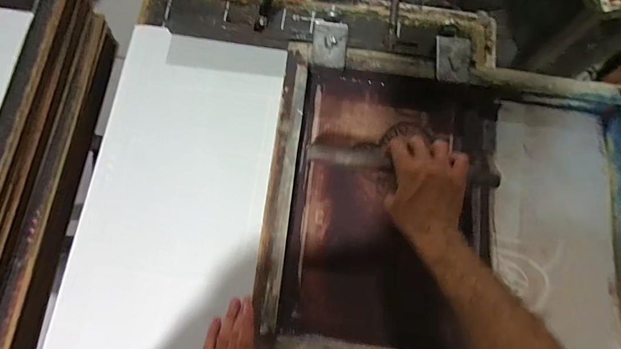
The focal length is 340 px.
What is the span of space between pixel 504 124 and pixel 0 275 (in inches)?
34.85

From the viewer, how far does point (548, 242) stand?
527 millimetres

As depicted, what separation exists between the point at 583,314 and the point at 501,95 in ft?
1.148

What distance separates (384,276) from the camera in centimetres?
49.0

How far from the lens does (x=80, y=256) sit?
1.641 feet

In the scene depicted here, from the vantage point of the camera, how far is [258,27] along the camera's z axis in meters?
0.559

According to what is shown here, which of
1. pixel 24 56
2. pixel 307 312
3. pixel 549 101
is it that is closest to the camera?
pixel 307 312

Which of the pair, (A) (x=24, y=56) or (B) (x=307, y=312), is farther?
(A) (x=24, y=56)

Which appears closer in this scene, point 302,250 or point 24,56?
point 302,250

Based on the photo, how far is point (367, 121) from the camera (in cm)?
55.1

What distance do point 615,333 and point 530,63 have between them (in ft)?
3.034

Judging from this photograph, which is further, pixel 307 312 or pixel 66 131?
pixel 66 131

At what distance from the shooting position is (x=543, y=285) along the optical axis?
0.508m

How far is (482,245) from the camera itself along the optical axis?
520 mm

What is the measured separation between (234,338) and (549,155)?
1.783 feet

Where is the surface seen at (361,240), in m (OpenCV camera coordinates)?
(0.075, 0.097, 0.506)

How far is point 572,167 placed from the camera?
537 millimetres

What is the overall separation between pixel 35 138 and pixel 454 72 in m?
0.737

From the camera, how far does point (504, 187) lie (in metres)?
0.535

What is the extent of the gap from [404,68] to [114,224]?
50.5cm

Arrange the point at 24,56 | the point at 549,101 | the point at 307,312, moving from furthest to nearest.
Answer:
1. the point at 24,56
2. the point at 549,101
3. the point at 307,312

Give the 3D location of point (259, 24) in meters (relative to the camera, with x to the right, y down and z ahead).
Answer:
(-0.083, -0.244, 0.557)

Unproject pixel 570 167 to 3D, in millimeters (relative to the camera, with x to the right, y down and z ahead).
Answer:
(408, -11, 537)
